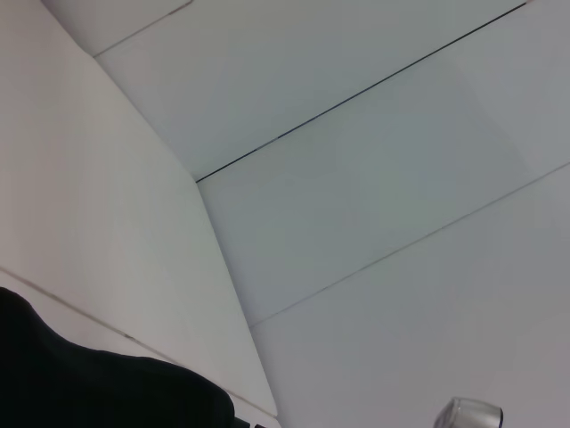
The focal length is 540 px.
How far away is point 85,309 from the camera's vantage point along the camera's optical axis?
485 mm

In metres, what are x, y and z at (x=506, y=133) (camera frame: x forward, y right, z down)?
(1.031, 0.428, -0.159)

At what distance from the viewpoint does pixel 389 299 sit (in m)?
0.963

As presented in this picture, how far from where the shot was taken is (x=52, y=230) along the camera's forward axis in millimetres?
499

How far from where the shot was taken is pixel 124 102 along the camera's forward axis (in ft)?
3.207

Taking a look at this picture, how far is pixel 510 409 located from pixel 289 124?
2.287 feet

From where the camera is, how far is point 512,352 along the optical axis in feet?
2.818

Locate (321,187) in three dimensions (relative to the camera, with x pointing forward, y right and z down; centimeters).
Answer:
(111.6, 8.8, -6.2)

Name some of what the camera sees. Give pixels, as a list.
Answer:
- shirt [98,382]

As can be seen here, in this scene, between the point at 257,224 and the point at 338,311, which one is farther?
the point at 257,224

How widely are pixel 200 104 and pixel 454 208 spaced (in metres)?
0.525

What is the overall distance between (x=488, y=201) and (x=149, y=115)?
2.144 feet

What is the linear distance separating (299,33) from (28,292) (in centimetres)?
77.1

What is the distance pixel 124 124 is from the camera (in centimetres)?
90.2

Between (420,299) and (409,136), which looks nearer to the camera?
(420,299)

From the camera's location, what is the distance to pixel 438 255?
3.181 feet

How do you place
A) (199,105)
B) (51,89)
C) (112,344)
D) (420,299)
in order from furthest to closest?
(199,105)
(420,299)
(51,89)
(112,344)

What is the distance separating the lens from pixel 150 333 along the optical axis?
589mm
